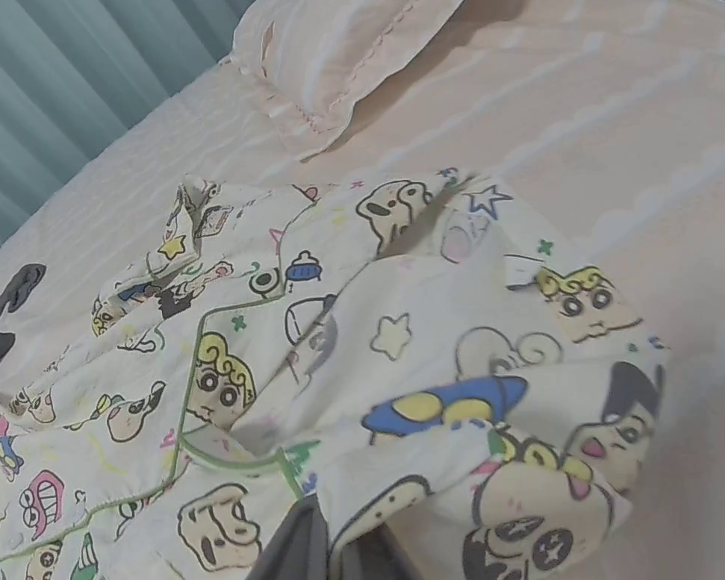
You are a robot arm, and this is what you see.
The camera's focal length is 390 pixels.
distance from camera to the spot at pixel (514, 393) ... 4.8 in.
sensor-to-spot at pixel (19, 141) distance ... 41.4 in.
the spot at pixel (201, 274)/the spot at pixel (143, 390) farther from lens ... The spot at pixel (201, 274).
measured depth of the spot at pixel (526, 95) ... 10.3 in.
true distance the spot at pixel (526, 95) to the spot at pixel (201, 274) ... 10.7 in.
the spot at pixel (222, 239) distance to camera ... 10.4 in.
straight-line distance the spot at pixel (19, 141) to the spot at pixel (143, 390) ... 60.9 in.
